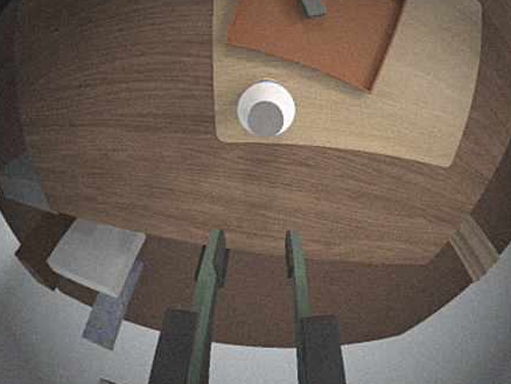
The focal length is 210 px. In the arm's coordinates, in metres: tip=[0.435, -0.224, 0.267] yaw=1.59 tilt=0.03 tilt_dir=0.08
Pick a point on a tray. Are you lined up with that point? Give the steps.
Tray: at (324, 39)
Where the gripper would land: (262, 133)
Gap right in the picture ≈ 0.083 m
Gap up in the picture ≈ 0.152 m
Picture right, in the arm's axes = (cos(yaw), sin(yaw)) = (cos(1.59), sin(1.59)) = (-0.019, 1.000)
Picture up, in the arm's axes = (-sin(yaw), cos(yaw)) = (-1.000, -0.019)
Move = gap right * picture right + gap up * picture up = 0.083 * (-0.019, 1.000) + 0.152 * (-1.000, -0.019) = (-0.154, 0.080) m
Goal = tip + move = (0.435, -0.224) + (-0.154, 0.080) = (0.281, -0.144) m
Distance to move = sqrt((-0.154)^2 + 0.080^2) = 0.174 m
Lined up (within 0.02 m)? 0.174 >= 0.02, so no
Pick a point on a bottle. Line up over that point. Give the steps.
Bottle: at (266, 112)
Where the gripper would land: (262, 133)
Gap right in the picture ≈ 0.005 m
Gap up in the picture ≈ 0.063 m
Picture right, in the arm's axes = (cos(yaw), sin(yaw)) = (cos(1.59), sin(1.59)) = (-0.019, 1.000)
Picture up, in the arm's axes = (-sin(yaw), cos(yaw)) = (-1.000, -0.019)
Move = gap right * picture right + gap up * picture up = 0.005 * (-0.019, 1.000) + 0.063 * (-1.000, -0.019) = (-0.063, 0.004) m
Goal = tip + move = (0.435, -0.224) + (-0.063, 0.004) = (0.372, -0.220) m
Distance to move = sqrt((-0.063)^2 + 0.004^2) = 0.063 m
Lined up before the move (within 0.02 m)? 0.063 >= 0.02, so no
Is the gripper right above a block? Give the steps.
Block: at (310, 2)
Where the gripper would land: (262, 133)
Gap right in the picture ≈ 0.058 m
Gap up in the picture ≈ 0.201 m
Picture right, in the arm's axes = (cos(yaw), sin(yaw)) = (cos(1.59), sin(1.59)) = (-0.019, 1.000)
Picture up, in the arm's axes = (-sin(yaw), cos(yaw)) = (-1.000, -0.019)
Move = gap right * picture right + gap up * picture up = 0.058 * (-0.019, 1.000) + 0.201 * (-1.000, -0.019) = (-0.202, 0.054) m
Goal = tip + move = (0.435, -0.224) + (-0.202, 0.054) = (0.233, -0.170) m
Distance to move = sqrt((-0.202)^2 + 0.054^2) = 0.209 m
Lined up (within 0.02 m)? 0.209 >= 0.02, so no
